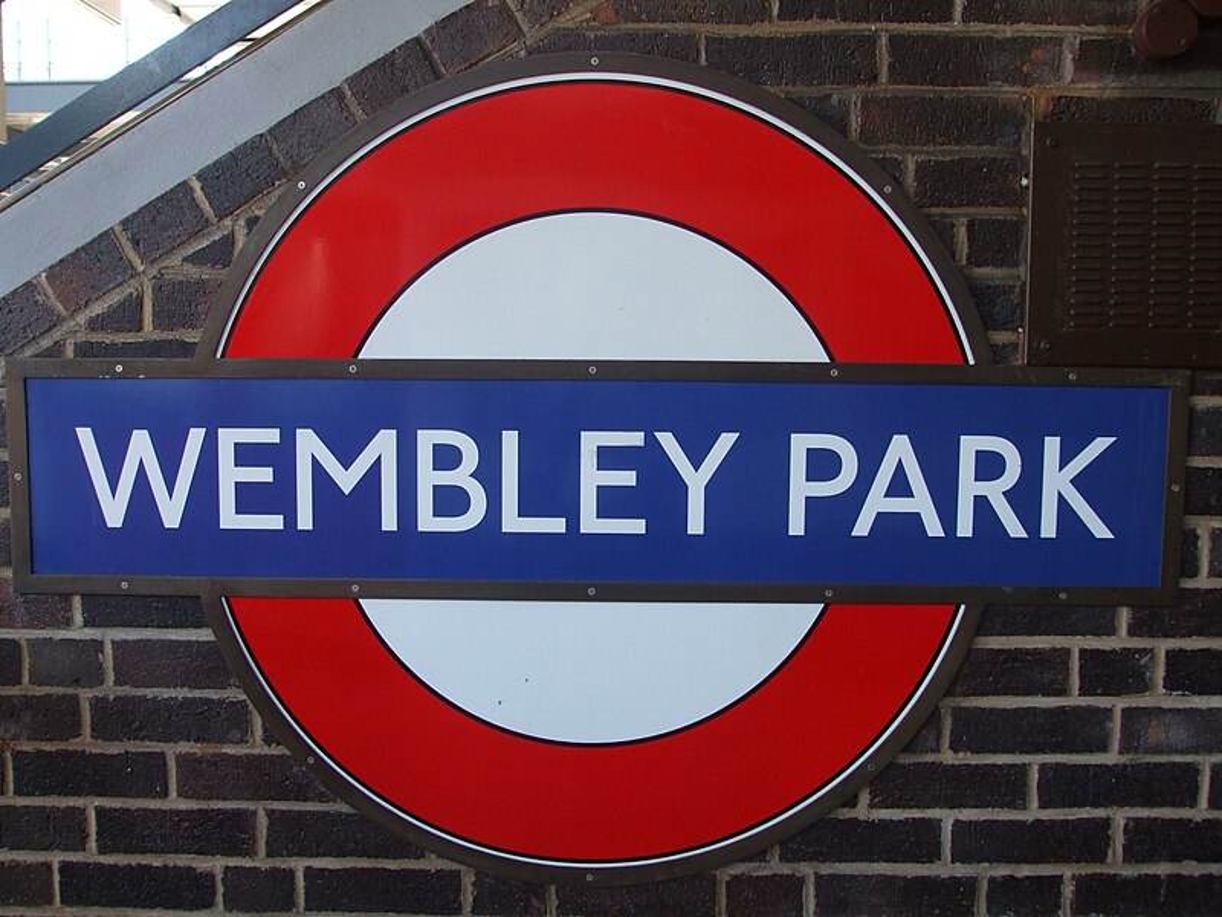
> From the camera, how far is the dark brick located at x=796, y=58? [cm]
~170cm
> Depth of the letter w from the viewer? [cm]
~174cm
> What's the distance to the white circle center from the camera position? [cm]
~171cm
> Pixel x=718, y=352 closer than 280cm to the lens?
yes
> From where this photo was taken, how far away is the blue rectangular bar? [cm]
~171cm
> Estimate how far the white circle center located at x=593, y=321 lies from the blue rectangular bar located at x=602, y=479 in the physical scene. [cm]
~20cm
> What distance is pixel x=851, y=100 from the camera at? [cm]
~170cm
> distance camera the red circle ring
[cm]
~169cm
